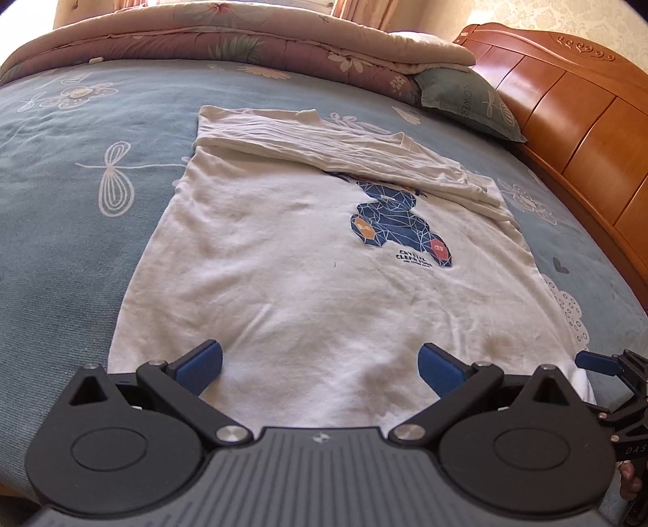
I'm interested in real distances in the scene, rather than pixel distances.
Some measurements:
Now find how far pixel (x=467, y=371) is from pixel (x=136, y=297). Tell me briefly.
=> About 163mm apart.
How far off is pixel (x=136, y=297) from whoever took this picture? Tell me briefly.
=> Pixel (x=136, y=297) sits about 144mm away.
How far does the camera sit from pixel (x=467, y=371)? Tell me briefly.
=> Estimated at 95mm.
